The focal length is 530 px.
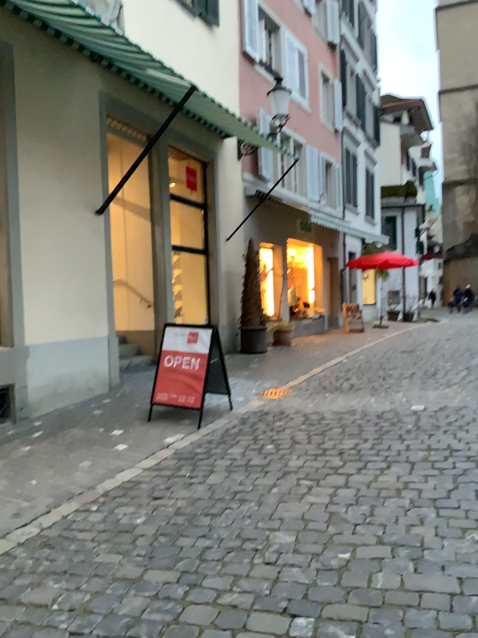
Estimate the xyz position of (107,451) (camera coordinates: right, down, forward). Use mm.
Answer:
(-1136, 1206, 4574)

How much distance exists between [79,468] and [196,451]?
95 centimetres

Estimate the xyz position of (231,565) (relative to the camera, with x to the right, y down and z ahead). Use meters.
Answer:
(-0.03, 1.23, 2.55)

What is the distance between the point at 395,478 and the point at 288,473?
28.9 inches

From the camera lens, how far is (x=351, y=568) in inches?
95.0

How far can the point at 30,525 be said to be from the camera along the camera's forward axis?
3256mm

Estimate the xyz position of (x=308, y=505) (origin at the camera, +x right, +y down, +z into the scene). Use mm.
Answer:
(421, 1154, 3139)

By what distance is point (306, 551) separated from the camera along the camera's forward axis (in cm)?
262

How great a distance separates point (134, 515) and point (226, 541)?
28.7 inches

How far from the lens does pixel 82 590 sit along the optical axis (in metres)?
2.48

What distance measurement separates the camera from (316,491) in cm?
335

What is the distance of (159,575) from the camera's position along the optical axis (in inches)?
99.6

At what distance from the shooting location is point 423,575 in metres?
2.29

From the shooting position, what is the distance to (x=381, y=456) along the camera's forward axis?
387 centimetres

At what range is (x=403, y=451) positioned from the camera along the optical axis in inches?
154
